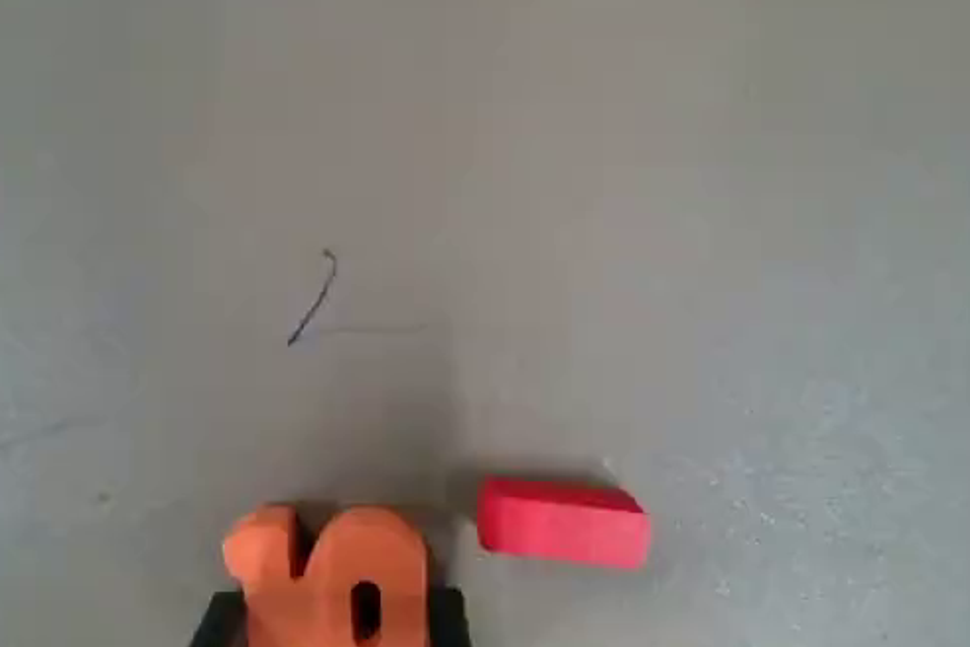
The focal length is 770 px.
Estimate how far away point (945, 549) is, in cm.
15.1
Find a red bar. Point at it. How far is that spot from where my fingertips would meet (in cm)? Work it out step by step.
Where the fingertips would meet: at (343, 626), depth ≈ 15.6 cm
Red bar: at (562, 523), depth ≈ 14.4 cm
Ahead = object depth - fingertip depth = 14.4 - 15.6 = -1.2 cm
Right of the fingertips ≈ 4.2 cm
Down from the fingertips ≈ -2.4 cm
Straight-line distance = √(ahead² + right² + down²) = √((-1.2)² + 4.2² + (-2.4)²) = 5.0 cm
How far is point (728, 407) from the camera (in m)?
0.150
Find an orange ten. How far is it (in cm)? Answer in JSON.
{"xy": [338, 606], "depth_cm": 14.8}
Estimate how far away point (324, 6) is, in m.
0.143
